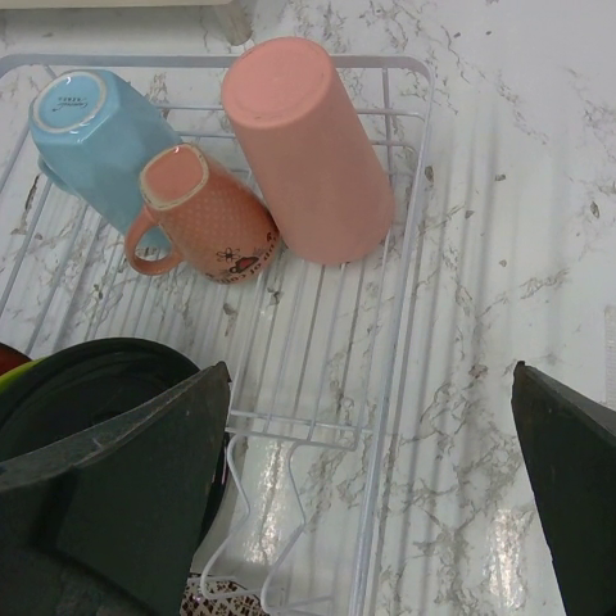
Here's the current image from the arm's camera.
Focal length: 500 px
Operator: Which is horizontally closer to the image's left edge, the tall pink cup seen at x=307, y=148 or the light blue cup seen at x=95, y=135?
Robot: the light blue cup
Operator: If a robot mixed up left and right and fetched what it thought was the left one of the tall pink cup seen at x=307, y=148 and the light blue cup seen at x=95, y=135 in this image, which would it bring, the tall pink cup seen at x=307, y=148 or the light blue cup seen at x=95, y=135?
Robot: the tall pink cup
